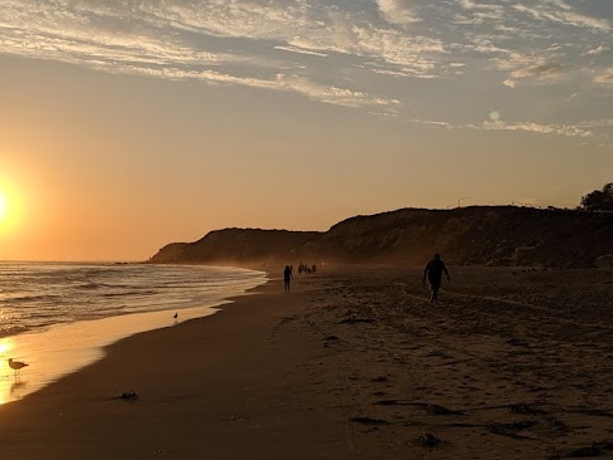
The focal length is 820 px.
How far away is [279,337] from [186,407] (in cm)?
1034

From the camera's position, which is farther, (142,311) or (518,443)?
(142,311)

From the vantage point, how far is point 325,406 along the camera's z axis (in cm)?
1102

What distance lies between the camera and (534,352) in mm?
15422

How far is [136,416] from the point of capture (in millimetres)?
11260

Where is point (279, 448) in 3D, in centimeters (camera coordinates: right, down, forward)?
(-30, 230, 886)

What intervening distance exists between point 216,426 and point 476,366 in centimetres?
541

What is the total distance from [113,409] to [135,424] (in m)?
1.35

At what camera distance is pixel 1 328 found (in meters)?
28.7

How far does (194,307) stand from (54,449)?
99.3 feet

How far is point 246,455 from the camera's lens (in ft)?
28.3

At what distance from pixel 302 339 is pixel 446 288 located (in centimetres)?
2389

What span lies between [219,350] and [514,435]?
11.9 m

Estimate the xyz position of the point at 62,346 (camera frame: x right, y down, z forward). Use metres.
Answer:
(-6.81, 3.24, 22.59)

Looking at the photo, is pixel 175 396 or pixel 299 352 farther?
pixel 299 352

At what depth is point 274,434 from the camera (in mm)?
9567

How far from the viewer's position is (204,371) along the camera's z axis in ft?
52.3

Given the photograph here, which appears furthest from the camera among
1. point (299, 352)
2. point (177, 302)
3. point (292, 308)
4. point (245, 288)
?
point (245, 288)

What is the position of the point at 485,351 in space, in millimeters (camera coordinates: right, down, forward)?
(3349, 2276, 15955)

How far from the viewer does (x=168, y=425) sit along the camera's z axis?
1046cm

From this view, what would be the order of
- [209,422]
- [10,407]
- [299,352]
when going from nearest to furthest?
[209,422]
[10,407]
[299,352]

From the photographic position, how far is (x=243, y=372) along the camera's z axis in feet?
50.3
